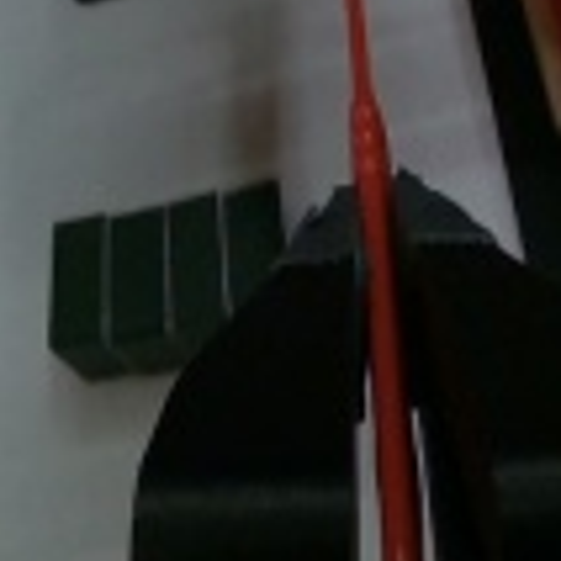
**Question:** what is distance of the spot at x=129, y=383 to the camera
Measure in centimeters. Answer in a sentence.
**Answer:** It's roughly 34.2 centimeters from the lens.

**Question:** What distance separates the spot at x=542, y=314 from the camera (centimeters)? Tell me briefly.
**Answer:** Roughly 9.1 centimeters from the viewpoint.

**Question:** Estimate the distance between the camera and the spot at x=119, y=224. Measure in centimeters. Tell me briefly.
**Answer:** Somewhere near 32.3 centimeters.

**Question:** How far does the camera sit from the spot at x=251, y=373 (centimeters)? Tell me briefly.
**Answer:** Estimated at 8.8 centimeters.

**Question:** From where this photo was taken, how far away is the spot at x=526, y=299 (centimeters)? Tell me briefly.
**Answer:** Roughly 9.5 centimeters.

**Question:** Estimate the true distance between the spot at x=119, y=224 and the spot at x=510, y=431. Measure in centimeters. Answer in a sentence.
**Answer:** My estimate is 26.1 centimeters.

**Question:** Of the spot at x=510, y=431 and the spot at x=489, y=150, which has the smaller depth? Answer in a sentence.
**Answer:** That would be the spot at x=510, y=431.

